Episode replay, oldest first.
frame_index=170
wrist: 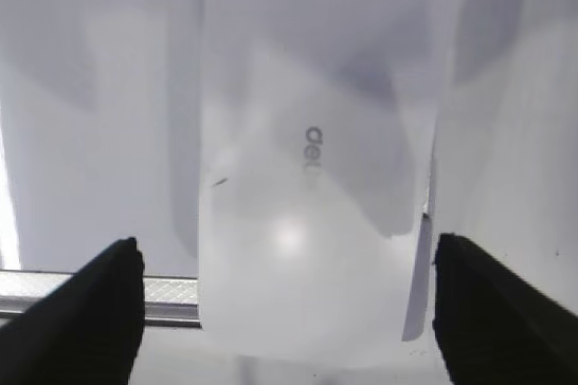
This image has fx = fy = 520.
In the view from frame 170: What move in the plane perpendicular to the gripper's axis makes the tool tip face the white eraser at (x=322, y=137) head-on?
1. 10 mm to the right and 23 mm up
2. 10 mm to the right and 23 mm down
1.
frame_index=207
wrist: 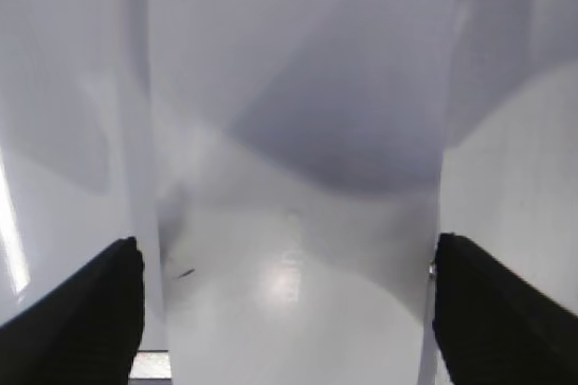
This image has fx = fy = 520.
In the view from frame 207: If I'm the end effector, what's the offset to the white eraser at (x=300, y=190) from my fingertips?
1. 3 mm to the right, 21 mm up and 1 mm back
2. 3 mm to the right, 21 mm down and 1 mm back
1.
